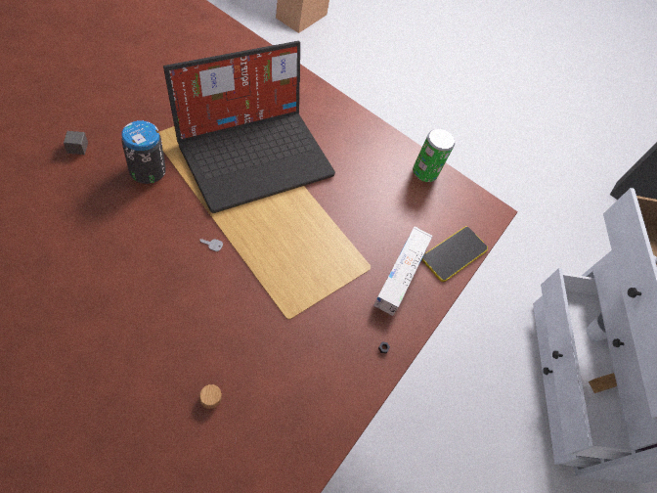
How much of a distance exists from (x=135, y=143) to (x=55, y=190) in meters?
0.208

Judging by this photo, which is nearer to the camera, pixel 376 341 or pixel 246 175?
pixel 376 341

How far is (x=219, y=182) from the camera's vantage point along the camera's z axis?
115.5 cm

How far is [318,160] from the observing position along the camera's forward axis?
123.2 centimetres

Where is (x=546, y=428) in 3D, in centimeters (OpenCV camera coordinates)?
(76.0, 63.7, 180.6)

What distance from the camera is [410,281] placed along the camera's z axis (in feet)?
3.514

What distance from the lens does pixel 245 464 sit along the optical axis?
88.4cm

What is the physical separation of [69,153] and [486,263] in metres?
1.575

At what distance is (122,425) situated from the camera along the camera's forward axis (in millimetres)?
887

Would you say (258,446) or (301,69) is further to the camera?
(301,69)

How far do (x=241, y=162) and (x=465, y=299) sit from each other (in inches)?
46.30

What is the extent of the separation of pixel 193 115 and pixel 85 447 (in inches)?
26.97

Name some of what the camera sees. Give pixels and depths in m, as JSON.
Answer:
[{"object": "box", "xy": [403, 271], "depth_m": 1.081}, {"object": "laptop", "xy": [243, 125], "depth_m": 1.246}, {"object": "phone", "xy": [454, 253], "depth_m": 1.166}, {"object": "jar", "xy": [144, 152], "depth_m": 1.054}]

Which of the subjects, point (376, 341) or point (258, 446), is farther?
point (376, 341)

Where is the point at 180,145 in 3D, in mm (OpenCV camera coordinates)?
(-330, -226, 1190)

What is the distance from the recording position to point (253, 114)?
4.063ft

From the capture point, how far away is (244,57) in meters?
1.125

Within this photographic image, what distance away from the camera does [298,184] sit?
1.188 m
